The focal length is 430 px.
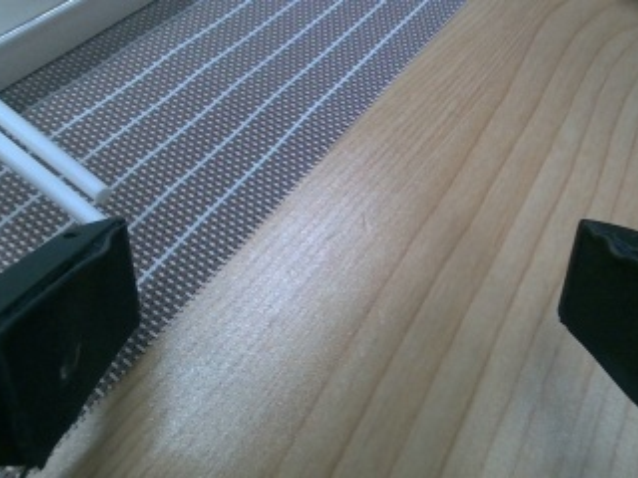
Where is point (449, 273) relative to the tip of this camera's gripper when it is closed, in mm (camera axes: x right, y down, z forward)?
(25, 7, 5)

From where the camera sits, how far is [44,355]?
0.200 ft

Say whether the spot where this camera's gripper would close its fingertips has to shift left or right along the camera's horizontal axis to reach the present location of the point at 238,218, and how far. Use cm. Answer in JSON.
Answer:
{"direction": "left", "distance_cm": 3.2}

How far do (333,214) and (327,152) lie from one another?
0.022 meters

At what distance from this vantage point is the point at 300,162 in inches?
5.03

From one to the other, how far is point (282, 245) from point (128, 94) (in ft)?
0.231

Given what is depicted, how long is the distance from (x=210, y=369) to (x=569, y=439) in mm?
84

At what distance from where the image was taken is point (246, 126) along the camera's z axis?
5.21 inches

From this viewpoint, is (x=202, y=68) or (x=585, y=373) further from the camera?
(x=202, y=68)

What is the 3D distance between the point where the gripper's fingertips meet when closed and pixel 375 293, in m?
0.013

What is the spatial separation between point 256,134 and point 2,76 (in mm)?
73

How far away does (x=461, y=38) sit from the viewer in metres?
0.166

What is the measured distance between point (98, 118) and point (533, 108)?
0.143 metres

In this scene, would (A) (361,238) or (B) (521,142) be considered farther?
(B) (521,142)

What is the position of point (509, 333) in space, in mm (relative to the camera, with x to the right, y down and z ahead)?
(49, 24, 110)

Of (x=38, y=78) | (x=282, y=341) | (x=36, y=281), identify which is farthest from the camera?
(x=38, y=78)

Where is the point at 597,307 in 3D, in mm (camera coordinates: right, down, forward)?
(52, 13, 80)

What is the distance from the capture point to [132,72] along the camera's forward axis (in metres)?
0.138

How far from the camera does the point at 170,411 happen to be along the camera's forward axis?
0.305 ft

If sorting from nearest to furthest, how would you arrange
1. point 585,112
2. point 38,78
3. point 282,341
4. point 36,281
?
point 36,281
point 282,341
point 38,78
point 585,112

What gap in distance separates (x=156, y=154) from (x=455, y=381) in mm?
100

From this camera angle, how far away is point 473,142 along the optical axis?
0.461ft

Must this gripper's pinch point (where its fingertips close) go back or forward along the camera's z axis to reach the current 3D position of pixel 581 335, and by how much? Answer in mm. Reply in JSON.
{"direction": "back", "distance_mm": 27}

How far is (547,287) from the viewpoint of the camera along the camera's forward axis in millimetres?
117

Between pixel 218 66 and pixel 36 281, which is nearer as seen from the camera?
pixel 36 281

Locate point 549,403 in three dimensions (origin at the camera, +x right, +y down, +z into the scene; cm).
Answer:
(5.5, 3.9, 10.2)

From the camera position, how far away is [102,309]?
0.074 meters
